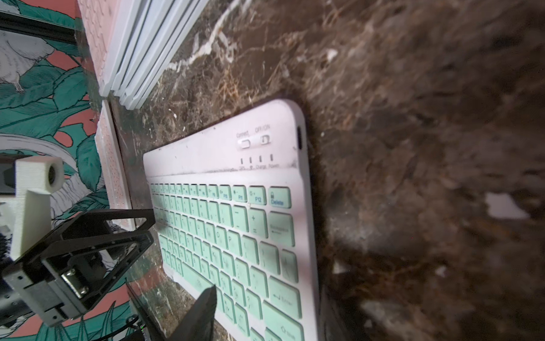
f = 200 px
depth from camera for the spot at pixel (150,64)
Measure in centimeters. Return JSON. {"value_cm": 18}
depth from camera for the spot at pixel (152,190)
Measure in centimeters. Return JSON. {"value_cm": 24}
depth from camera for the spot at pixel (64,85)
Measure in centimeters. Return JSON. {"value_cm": 59}
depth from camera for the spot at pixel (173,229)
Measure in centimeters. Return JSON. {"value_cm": 20}
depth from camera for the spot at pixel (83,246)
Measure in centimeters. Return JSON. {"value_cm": 18}
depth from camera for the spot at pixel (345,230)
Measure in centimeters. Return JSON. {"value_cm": 8}
